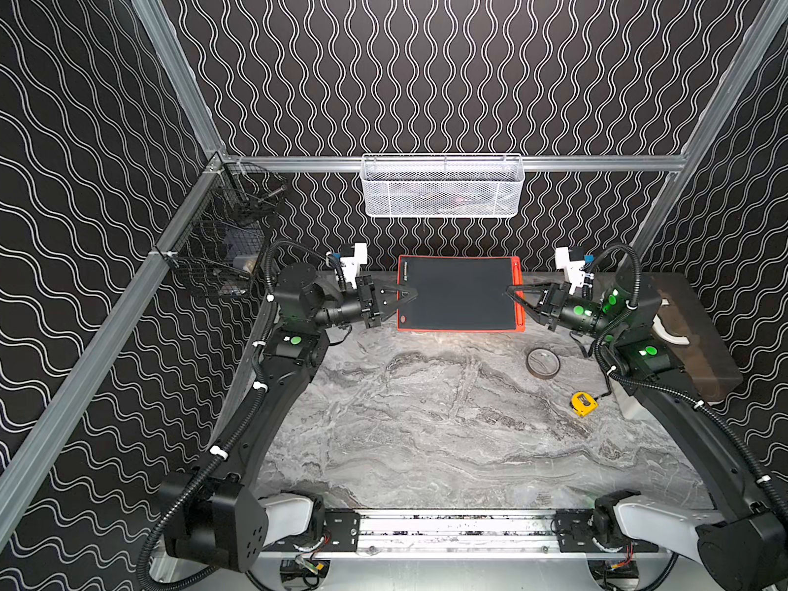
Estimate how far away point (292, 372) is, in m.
0.520
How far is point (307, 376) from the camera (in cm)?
54.5
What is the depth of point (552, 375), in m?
0.976
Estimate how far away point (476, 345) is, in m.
1.055
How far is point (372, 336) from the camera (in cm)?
107.0
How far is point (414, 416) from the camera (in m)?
0.920
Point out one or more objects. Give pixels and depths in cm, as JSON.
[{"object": "yellow tape measure", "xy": [584, 405], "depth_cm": 91.4}]
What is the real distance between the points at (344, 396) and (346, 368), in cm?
8.4
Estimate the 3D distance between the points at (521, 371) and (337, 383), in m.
0.496
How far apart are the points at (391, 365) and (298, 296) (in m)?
0.521
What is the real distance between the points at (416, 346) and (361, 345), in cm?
15.6
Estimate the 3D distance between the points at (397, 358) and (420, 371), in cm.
7.5
